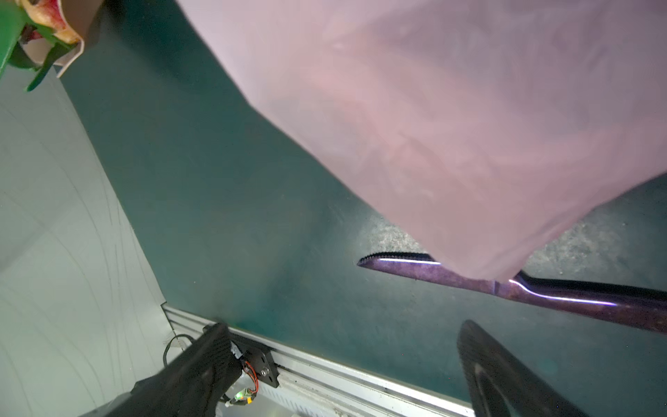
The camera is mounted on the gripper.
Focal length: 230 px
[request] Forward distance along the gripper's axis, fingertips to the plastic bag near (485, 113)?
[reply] 0.071m
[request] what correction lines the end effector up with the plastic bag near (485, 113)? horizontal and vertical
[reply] right 0.080m; up 0.070m
